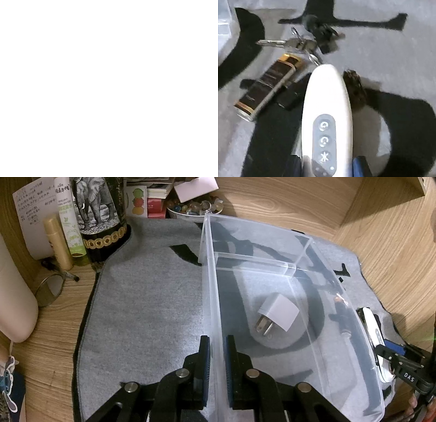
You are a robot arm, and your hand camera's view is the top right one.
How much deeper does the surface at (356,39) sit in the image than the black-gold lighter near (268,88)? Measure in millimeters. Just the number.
61

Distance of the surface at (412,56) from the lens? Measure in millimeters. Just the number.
219

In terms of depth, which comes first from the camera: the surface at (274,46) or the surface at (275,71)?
surface at (275,71)

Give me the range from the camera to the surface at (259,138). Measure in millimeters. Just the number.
156

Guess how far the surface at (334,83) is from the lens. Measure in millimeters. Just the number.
144

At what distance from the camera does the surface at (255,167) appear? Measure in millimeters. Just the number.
139

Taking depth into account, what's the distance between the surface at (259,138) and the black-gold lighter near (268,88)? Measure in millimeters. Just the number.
47

